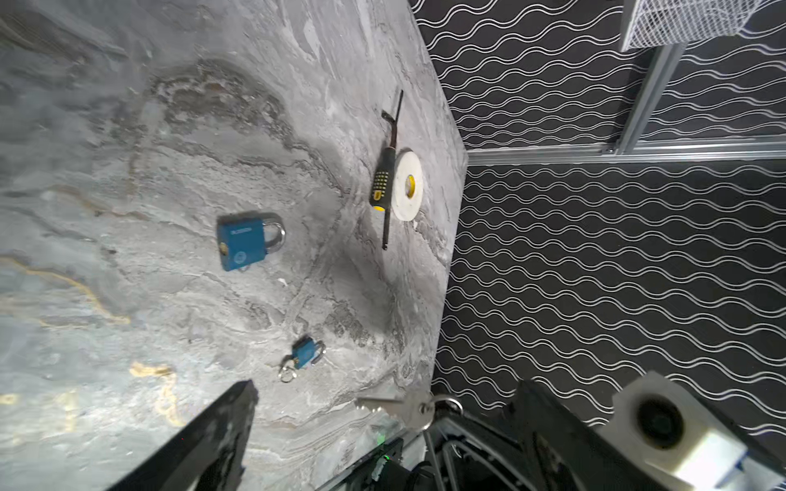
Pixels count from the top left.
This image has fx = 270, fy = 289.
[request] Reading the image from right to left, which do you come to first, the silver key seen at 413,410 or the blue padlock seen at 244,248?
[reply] the silver key
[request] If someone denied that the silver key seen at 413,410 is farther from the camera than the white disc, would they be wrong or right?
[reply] right
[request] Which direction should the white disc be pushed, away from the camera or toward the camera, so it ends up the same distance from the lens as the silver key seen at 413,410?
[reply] toward the camera
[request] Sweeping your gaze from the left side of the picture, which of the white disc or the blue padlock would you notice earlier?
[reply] the blue padlock
